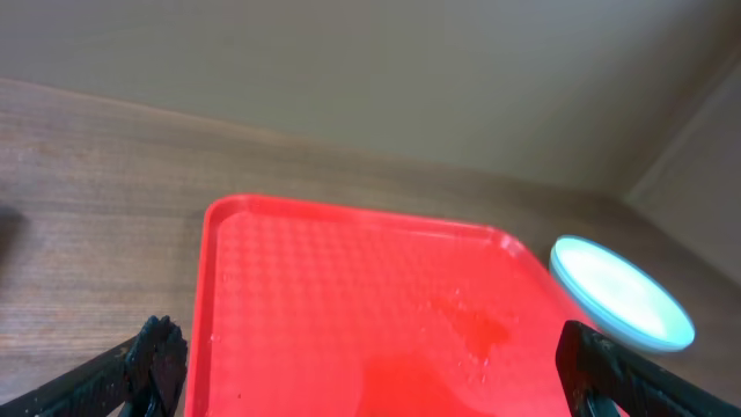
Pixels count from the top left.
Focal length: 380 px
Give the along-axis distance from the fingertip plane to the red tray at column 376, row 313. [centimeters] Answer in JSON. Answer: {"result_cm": 19.2}
